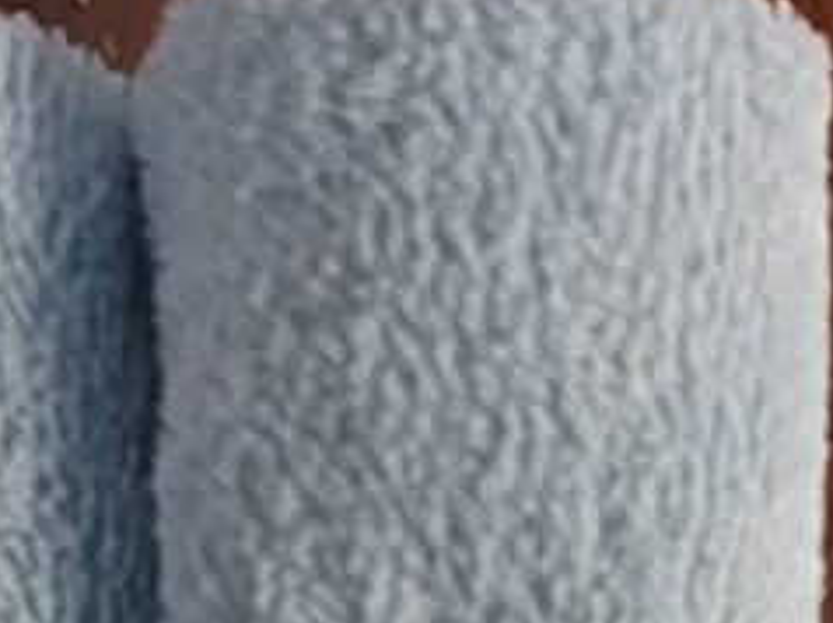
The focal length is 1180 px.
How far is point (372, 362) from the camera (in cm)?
6.4
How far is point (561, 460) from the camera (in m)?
0.065
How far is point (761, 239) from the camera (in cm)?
6.9
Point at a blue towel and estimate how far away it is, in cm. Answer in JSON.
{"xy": [495, 215], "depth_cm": 6.3}
